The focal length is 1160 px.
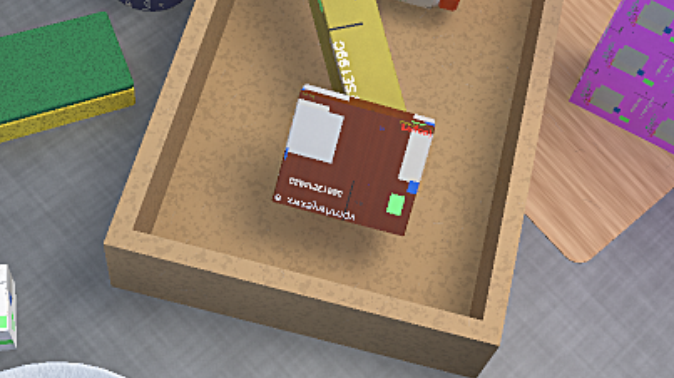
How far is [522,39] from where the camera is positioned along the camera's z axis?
938 millimetres

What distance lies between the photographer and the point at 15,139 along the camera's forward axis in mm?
859

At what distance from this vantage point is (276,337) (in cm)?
81.4

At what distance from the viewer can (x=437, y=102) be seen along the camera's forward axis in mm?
904
